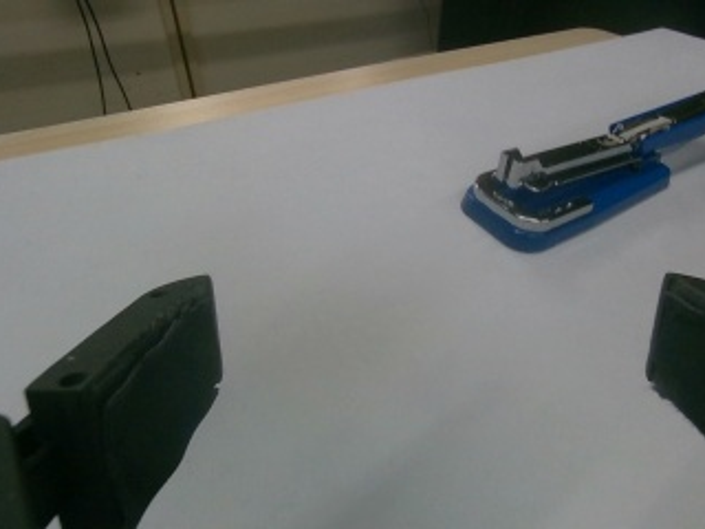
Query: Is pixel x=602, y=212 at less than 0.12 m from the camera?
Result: No.
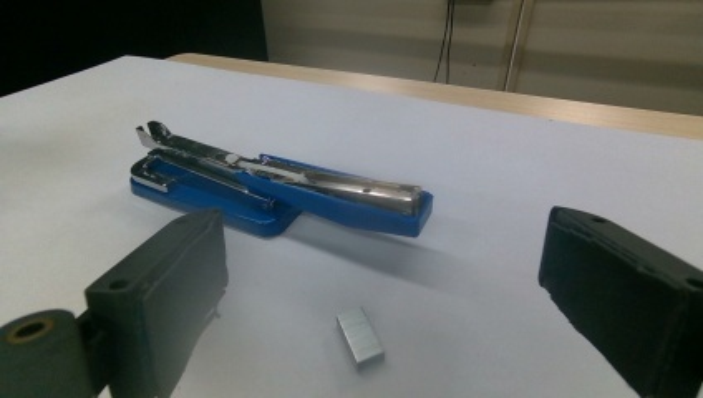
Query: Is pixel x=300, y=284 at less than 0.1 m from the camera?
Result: No.
